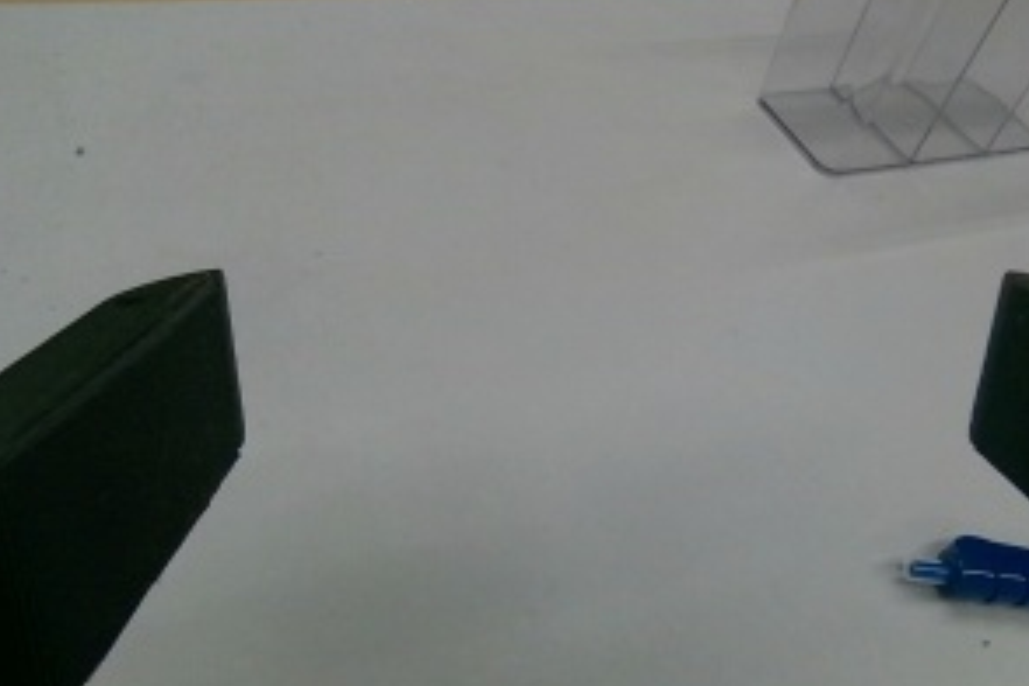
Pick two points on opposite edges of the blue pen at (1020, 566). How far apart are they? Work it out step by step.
Physical size ≈ 1.4 cm
Edge pixels: (1016, 602), (1023, 547)
Apparent size = √((1023 − 1016)² + (602 − 547)²) = 55 px
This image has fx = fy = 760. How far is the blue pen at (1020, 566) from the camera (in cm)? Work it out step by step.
Depth = focal length × physical size / apparent size = 760 × 1.4 / 55 = 19.3 cm
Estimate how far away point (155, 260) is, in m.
0.230
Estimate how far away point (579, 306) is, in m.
0.241
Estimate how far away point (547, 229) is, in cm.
26.3
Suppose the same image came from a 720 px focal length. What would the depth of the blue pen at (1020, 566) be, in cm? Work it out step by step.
Depth = focal length × physical size / apparent size = 720 × 1.4 / 55 = 18.3 cm
